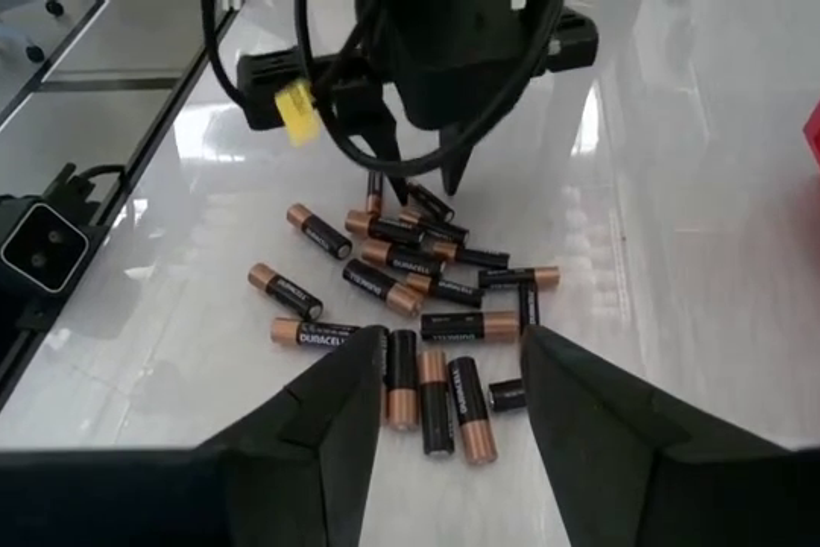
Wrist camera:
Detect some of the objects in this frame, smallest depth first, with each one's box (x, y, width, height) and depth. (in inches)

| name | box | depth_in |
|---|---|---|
| black and copper battery | [418, 349, 36, 108] | 8.7 |
| black and copper battery | [448, 357, 50, 108] | 8.9 |
| black and copper battery | [487, 378, 40, 35] | 8.9 |
| black and copper battery | [386, 330, 33, 100] | 9.0 |
| black and copper battery | [421, 311, 98, 31] | 9.7 |
| black and copper battery | [518, 283, 23, 51] | 10.2 |
| black and copper battery | [270, 319, 90, 29] | 10.3 |
| black and copper battery | [478, 266, 82, 24] | 10.3 |
| black and copper battery | [343, 260, 81, 58] | 10.3 |
| black and copper battery | [405, 274, 78, 34] | 10.5 |
| black and copper battery | [430, 242, 80, 27] | 11.0 |
| black and copper battery | [361, 239, 84, 38] | 11.1 |
| black and copper battery | [248, 263, 75, 58] | 11.1 |
| black and copper battery | [287, 204, 65, 56] | 11.4 |
| black and copper battery | [345, 211, 79, 37] | 11.7 |

